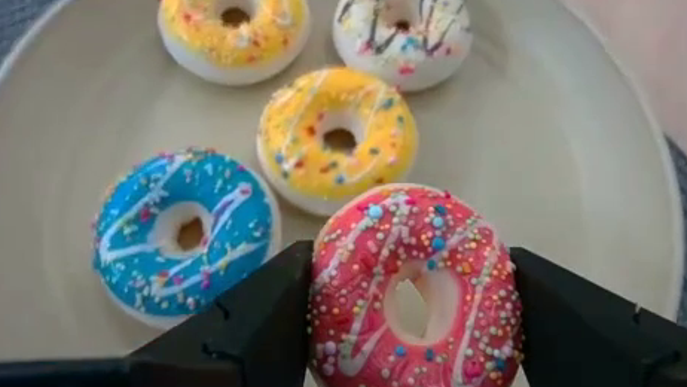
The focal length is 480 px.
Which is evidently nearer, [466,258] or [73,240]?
[466,258]

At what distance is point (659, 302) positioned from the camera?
4.88 inches

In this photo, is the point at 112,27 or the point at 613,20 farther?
the point at 613,20

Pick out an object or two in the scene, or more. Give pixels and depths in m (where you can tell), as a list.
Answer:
- pink sprinkled donut [411, 304]
- pale-yellow plate [562, 133]: 0.162 m

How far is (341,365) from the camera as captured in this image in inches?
3.52

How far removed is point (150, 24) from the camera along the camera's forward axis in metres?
0.173

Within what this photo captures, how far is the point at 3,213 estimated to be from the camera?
0.136m

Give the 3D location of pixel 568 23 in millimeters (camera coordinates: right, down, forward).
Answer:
(81, -61, 166)

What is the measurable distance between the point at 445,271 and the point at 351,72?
85 mm

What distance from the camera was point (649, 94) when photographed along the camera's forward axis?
18.5 centimetres

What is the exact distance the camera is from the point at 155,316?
0.128m

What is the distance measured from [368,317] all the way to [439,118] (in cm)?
10.2

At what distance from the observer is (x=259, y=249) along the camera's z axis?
0.133 metres

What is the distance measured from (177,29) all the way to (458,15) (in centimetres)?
9.7

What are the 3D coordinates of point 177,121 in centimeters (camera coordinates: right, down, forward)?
(-5.7, -2.5, 16.8)

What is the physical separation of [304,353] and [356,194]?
0.056 metres

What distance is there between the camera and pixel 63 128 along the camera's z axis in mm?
155

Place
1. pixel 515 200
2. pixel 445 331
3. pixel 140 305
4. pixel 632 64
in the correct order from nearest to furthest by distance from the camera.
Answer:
pixel 445 331, pixel 140 305, pixel 515 200, pixel 632 64
